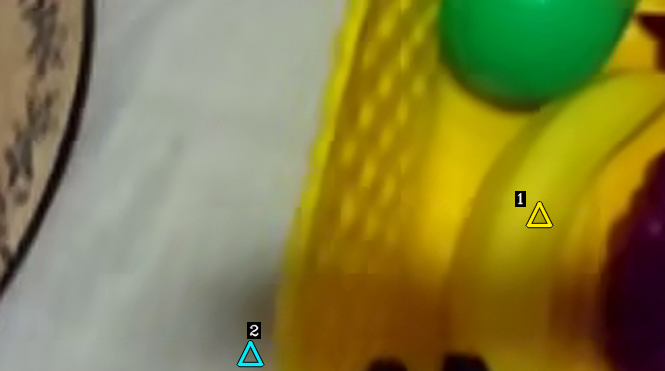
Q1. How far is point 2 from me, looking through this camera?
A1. 28.8 cm

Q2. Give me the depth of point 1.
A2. 26.4 cm

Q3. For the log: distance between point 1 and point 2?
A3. 11.4 cm

